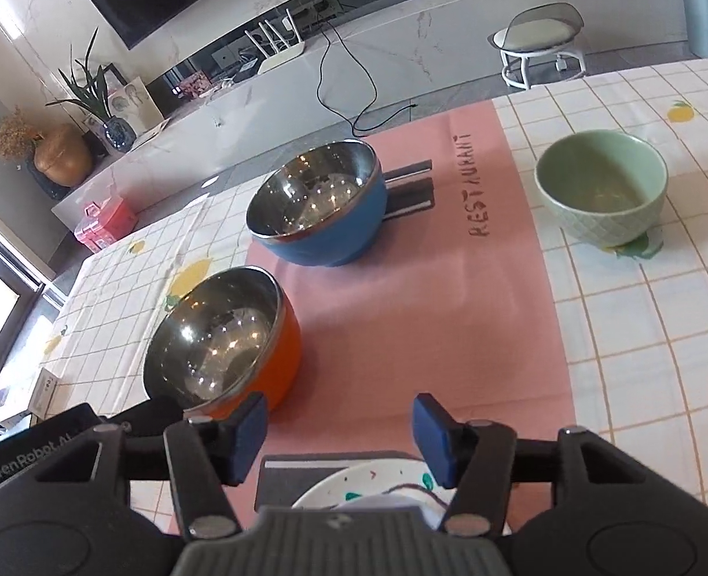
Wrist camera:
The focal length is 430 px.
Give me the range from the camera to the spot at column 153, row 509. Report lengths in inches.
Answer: about 11.7 in
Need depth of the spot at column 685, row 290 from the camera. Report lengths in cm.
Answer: about 22.3 cm
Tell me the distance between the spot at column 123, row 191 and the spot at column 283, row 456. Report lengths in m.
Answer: about 2.018 m
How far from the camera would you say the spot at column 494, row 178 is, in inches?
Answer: about 14.4 in
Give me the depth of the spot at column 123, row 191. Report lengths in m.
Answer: about 1.878 m
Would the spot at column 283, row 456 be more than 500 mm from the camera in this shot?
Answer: no
